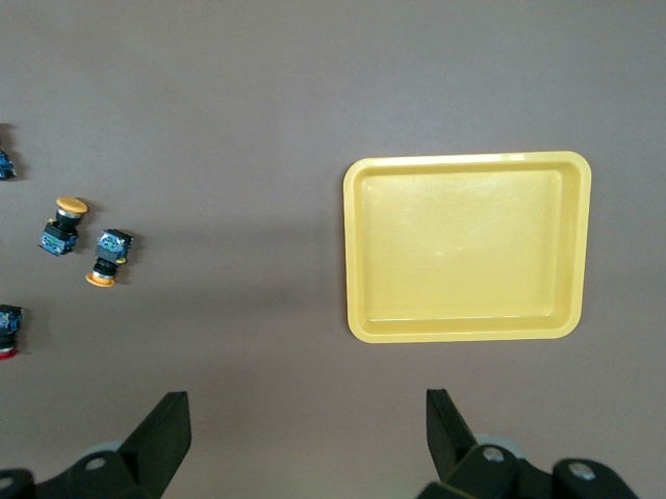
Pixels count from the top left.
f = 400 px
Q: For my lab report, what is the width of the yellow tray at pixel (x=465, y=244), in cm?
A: 33.2 centimeters
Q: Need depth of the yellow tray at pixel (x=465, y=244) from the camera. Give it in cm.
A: 58.3 centimeters
